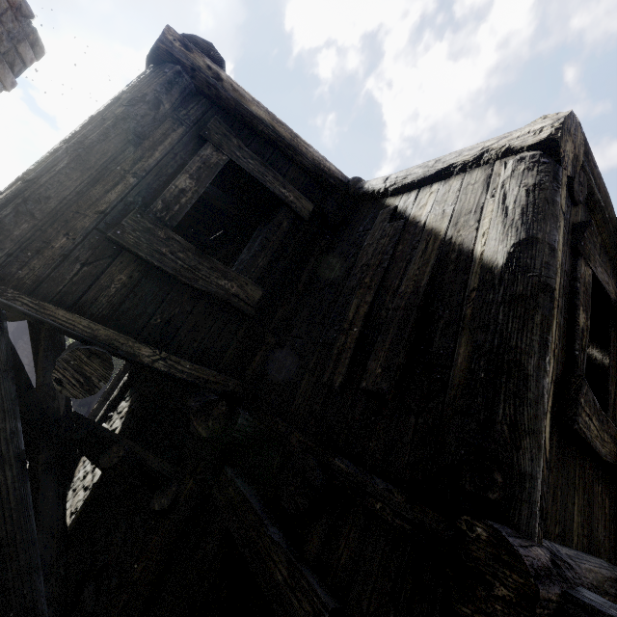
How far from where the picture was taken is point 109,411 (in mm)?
6203

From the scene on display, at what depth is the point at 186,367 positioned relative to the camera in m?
2.50

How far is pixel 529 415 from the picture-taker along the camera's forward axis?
1.36 metres

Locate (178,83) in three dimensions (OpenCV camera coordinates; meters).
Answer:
(-1.15, -2.00, 2.74)

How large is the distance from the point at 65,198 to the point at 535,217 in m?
3.14

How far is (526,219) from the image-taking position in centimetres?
185

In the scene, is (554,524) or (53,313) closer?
(554,524)

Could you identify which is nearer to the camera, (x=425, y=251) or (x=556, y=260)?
(x=556, y=260)

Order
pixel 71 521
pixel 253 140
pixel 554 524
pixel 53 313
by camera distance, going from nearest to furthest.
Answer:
pixel 554 524 < pixel 53 313 < pixel 253 140 < pixel 71 521

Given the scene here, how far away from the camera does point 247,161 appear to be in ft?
10.2

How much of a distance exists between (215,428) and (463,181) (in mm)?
2837

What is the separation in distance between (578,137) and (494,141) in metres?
0.52

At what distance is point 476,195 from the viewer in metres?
2.29

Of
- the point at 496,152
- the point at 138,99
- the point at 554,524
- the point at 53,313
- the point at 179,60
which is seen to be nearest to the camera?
the point at 554,524

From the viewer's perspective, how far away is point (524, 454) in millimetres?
1290

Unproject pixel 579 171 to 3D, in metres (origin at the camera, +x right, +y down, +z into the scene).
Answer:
(1.95, -0.99, 2.22)

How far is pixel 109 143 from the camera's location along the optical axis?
7.84 feet

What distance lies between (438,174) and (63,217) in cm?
306

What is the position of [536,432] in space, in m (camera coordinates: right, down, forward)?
(0.99, 0.54, 1.34)

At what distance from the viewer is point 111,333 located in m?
2.22

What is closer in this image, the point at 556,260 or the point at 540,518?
the point at 540,518

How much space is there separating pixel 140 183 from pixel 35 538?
8.96 feet

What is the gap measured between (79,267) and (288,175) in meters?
2.27
